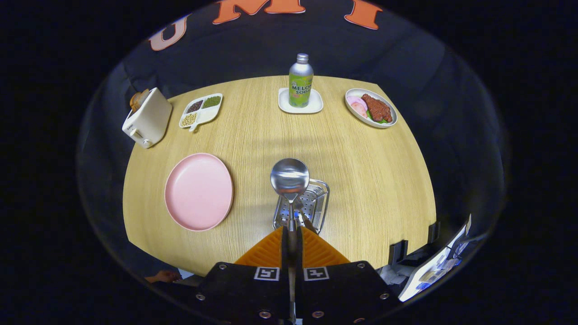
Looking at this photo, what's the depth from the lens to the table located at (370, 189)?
The table located at (370, 189) sits about 31.5 centimeters away.
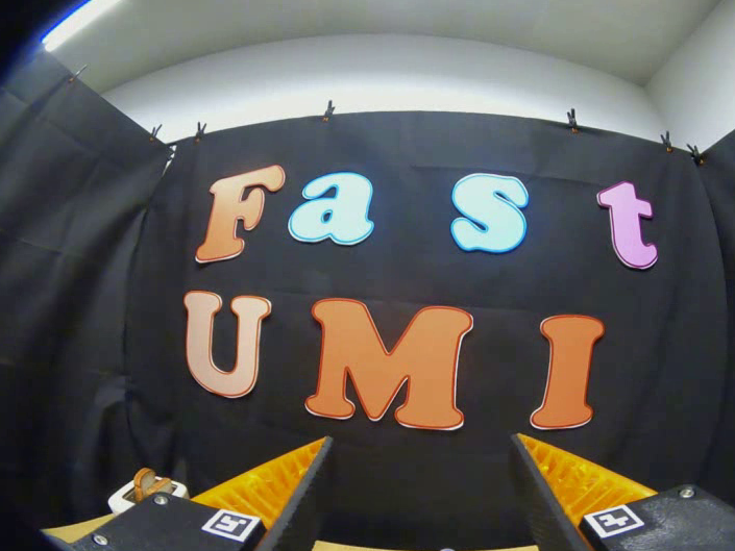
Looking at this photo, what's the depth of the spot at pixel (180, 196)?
The spot at pixel (180, 196) sits about 95.1 centimeters away.
